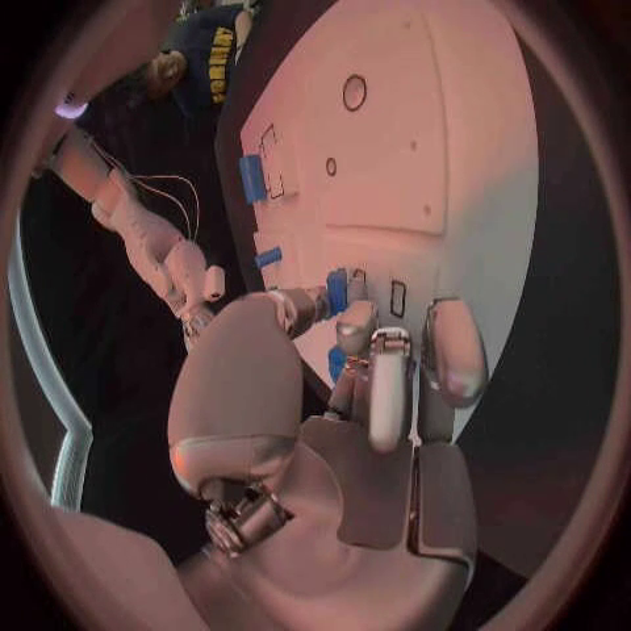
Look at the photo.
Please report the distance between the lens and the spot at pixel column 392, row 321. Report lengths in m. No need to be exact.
Approximately 0.14 metres.
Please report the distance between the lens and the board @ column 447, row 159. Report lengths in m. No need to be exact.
Approximately 0.07 metres.
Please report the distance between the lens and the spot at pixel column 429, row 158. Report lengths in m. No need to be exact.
Approximately 0.07 metres.
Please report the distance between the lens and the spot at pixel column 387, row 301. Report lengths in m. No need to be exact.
Approximately 0.13 metres.
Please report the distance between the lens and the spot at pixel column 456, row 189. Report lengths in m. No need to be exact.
Approximately 0.07 metres.
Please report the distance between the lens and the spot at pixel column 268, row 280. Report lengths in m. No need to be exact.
Approximately 0.35 metres.
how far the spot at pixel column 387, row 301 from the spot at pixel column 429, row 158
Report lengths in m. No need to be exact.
0.09 metres or so.
